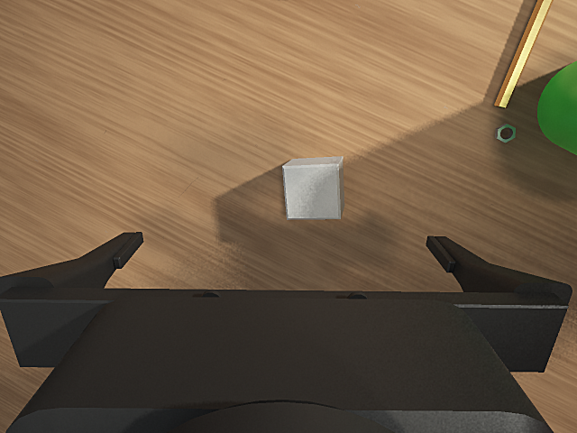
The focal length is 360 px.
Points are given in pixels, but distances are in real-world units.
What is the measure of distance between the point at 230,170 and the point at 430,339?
8.67 inches

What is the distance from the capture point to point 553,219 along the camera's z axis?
0.760 ft

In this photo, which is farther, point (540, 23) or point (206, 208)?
point (206, 208)

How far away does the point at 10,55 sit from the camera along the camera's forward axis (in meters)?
0.281

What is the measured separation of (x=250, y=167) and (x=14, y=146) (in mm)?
206

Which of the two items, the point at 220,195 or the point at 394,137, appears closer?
the point at 394,137

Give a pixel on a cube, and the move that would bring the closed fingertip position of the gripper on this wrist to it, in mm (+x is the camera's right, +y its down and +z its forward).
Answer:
(314,188), offset (17, -26, 84)

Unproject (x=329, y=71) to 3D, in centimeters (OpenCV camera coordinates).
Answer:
(2.6, -9.3, 23.5)

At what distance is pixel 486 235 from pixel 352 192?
3.65 inches

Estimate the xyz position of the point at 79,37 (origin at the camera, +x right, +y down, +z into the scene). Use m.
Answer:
(-0.152, -0.130, 0.265)

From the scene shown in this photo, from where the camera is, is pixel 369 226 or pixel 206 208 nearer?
pixel 369 226

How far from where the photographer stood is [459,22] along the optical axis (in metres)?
0.212

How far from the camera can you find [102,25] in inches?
10.19

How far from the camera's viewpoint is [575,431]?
27.0 cm

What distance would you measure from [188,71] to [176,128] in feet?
0.135

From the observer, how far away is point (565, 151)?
0.219 m

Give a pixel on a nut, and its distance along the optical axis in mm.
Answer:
[509,136], 221 mm

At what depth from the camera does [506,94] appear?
0.694 feet

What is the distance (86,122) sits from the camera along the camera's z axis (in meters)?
0.284
